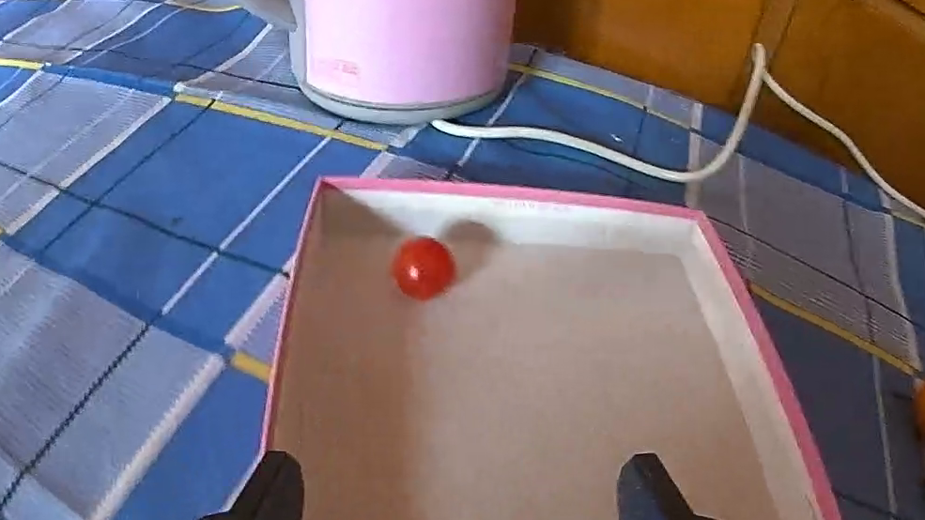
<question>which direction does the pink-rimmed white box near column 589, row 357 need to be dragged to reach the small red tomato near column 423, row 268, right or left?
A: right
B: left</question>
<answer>B</answer>
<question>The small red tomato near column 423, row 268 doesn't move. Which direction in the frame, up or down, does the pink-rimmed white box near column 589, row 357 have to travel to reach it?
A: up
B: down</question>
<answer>A</answer>
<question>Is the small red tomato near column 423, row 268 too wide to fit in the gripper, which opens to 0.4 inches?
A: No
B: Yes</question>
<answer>B</answer>
